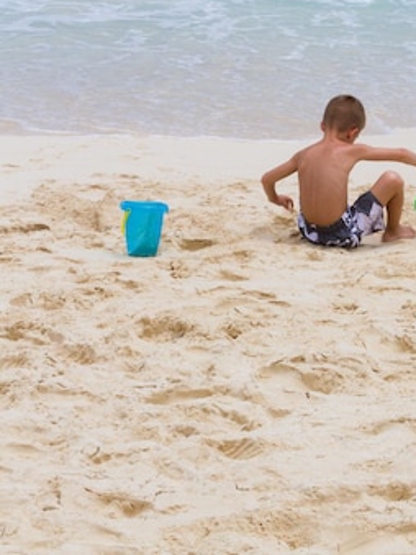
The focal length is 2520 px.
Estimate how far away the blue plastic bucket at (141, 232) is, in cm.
1021.9
